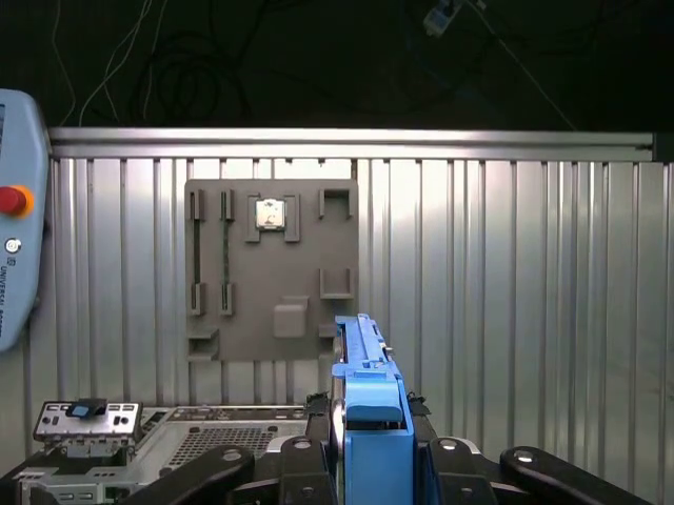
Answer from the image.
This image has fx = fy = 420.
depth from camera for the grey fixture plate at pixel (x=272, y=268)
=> Looks like 0.50m.
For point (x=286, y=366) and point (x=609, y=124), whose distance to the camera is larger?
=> Point (x=609, y=124) is the more distant one.
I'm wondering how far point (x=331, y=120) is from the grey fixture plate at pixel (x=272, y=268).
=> Roughly 0.94m in a straight line.
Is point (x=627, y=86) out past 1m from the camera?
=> Yes
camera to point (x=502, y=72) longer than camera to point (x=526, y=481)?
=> Yes
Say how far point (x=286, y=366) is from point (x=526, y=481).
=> 0.43m or so.
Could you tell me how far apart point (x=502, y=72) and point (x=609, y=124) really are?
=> Roughly 0.40m.
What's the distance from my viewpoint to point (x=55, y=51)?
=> Point (x=55, y=51) sits about 1.30m away.
